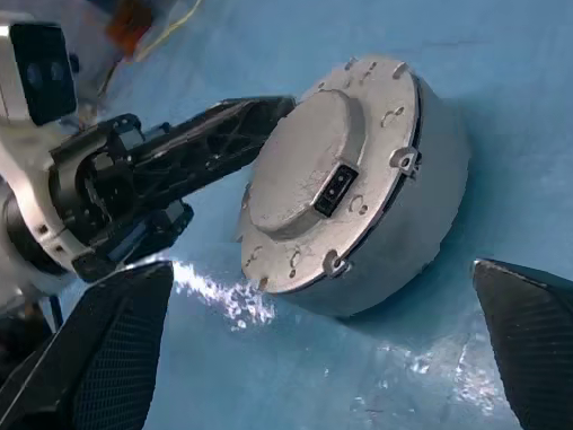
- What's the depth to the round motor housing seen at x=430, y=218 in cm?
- The round motor housing seen at x=430, y=218 sits about 15.5 cm away.
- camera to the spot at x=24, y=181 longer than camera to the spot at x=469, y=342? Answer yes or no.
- yes
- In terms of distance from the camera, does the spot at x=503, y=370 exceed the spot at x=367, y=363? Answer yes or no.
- no
